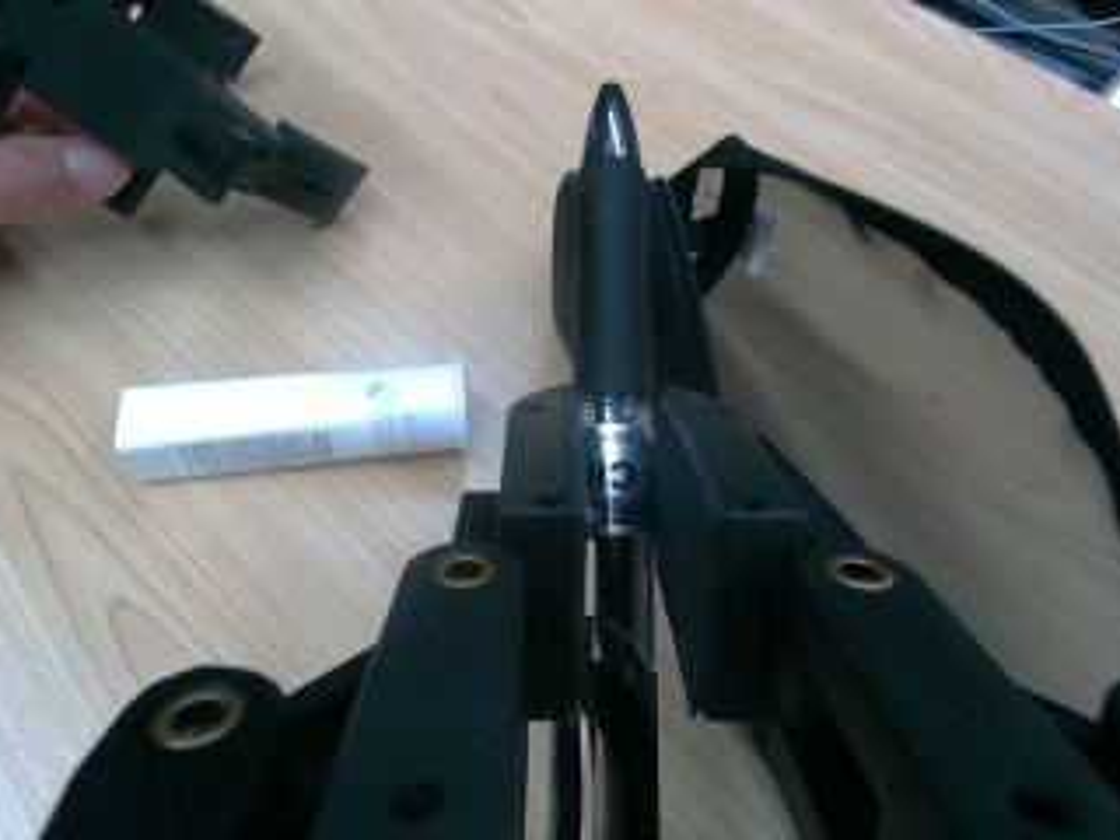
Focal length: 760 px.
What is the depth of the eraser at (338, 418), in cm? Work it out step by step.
Real size ~ 8.7 cm
Edges: (116, 436), (465, 408)
Size in pixels = sqrt((465 - 116)**2 + (436 - 408)**2) = 350 px
Distance = focal length * real size / size in pixels = 760 * 8.7 / 350 = 18.9 cm
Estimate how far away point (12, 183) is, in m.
0.20
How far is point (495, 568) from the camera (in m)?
0.07
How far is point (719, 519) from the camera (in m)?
0.08
